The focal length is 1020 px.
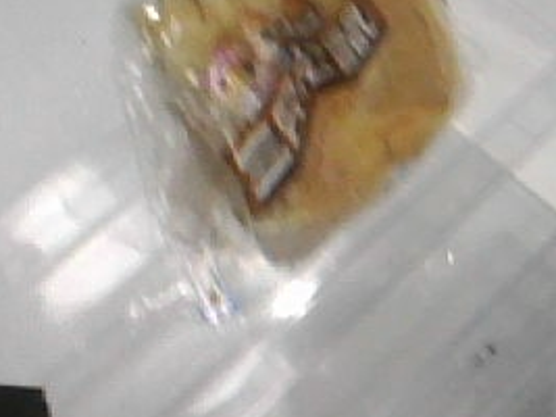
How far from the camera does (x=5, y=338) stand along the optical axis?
40.2 centimetres

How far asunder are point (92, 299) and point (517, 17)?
0.217 m

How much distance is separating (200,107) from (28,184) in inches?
9.00

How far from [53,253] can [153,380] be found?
72 millimetres

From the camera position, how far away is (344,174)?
25.7cm

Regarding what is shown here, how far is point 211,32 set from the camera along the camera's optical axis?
228 millimetres

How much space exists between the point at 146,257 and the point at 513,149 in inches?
6.06

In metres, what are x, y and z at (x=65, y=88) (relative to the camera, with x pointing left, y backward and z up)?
(0.092, -0.463, 0.052)

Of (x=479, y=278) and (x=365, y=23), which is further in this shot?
(x=479, y=278)

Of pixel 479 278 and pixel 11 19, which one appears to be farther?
pixel 11 19

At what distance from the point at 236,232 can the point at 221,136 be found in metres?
0.048

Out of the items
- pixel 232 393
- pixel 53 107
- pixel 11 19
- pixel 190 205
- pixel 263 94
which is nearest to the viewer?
pixel 263 94

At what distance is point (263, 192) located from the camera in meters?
0.242

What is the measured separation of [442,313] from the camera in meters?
0.378

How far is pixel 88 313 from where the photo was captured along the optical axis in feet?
1.319

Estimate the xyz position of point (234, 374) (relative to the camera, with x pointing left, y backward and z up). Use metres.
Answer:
(0.016, -0.379, -0.061)

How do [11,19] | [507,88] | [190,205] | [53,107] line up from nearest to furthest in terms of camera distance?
[190,205], [507,88], [53,107], [11,19]

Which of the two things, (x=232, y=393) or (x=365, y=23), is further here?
(x=232, y=393)

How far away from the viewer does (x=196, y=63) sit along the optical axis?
22.7cm

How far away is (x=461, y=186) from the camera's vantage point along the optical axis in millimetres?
406

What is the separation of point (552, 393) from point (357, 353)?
73mm

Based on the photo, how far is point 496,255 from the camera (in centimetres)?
38.7

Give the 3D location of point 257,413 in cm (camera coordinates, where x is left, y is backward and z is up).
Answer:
(0.7, -36.9, -7.4)
